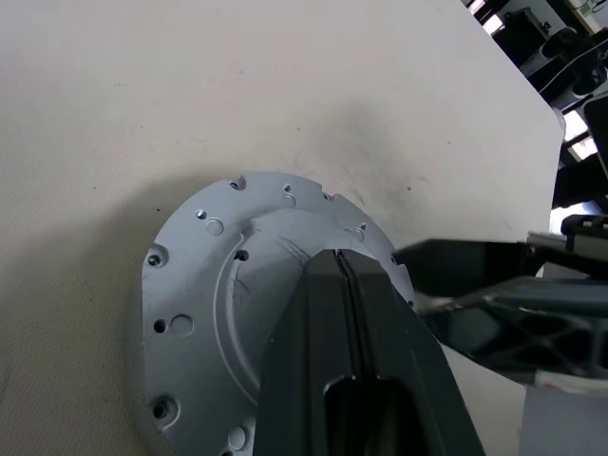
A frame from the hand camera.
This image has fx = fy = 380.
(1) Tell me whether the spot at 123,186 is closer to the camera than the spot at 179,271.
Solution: no
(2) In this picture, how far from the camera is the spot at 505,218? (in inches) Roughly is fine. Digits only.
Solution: 10
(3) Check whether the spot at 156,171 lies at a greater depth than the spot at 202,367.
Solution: yes
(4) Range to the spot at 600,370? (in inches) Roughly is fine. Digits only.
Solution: 3
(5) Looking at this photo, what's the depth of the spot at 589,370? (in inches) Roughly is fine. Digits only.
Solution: 3
